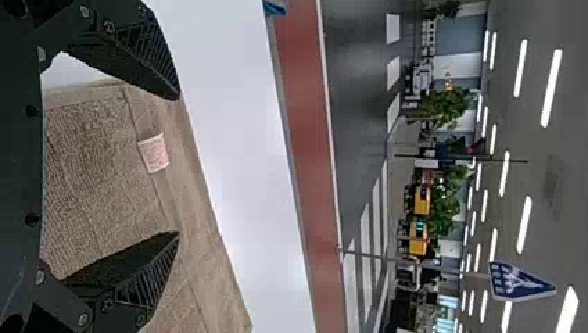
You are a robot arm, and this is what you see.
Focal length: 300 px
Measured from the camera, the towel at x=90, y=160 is 0.20 metres away.
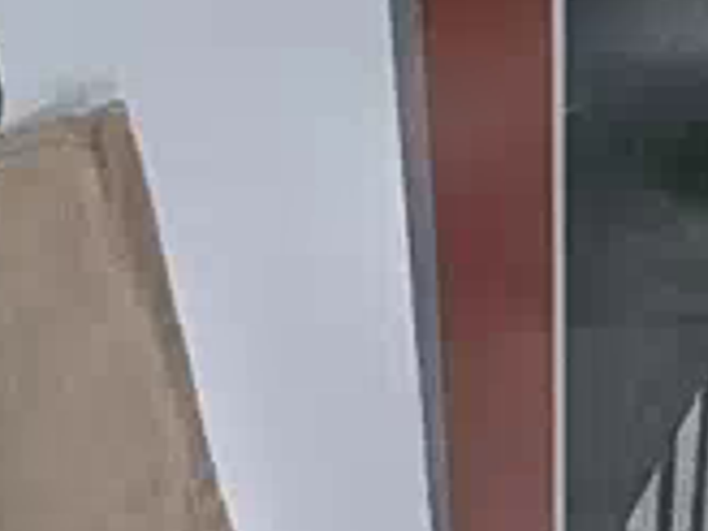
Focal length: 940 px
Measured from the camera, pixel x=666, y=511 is 5.12 metres away.
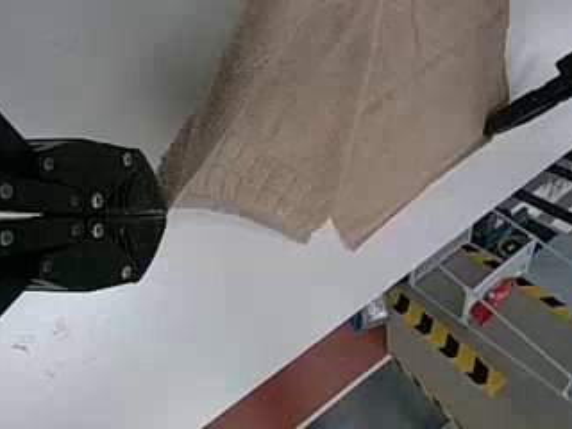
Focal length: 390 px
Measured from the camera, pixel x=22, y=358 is 0.36 metres away.
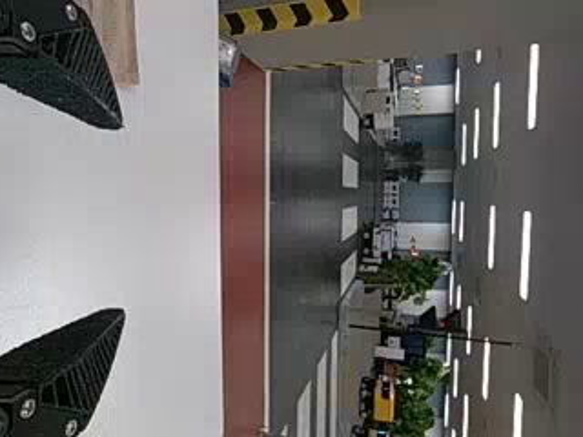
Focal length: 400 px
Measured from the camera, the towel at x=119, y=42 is 0.34 metres away.
